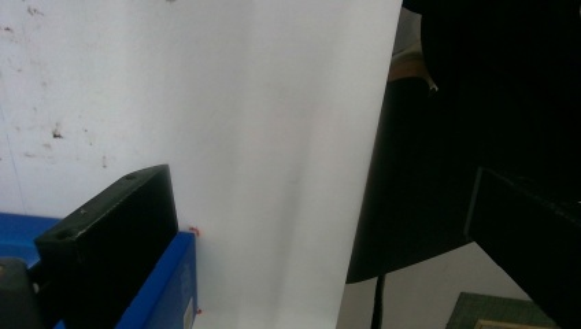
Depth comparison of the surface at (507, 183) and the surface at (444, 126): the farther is the surface at (444, 126).
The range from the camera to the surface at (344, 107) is 23.3 cm.
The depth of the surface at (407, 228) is 36.0 cm.
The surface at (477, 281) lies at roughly 107.2 cm from the camera.
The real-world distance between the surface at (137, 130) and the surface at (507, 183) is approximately 24.4 cm.
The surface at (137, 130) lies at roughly 23.9 cm from the camera.
